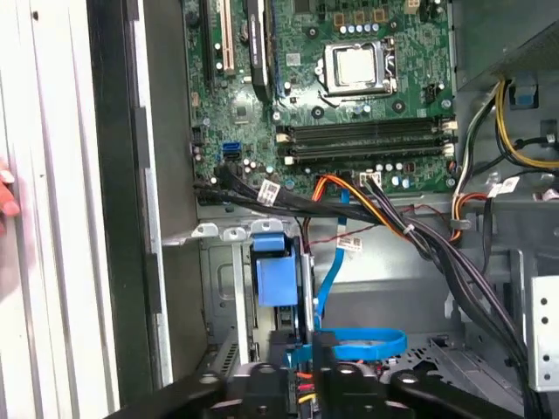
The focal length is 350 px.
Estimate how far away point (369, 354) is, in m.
0.18
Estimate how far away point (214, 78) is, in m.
0.33
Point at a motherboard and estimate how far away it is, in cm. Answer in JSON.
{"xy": [307, 89], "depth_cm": 32.5}
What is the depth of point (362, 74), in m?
0.32
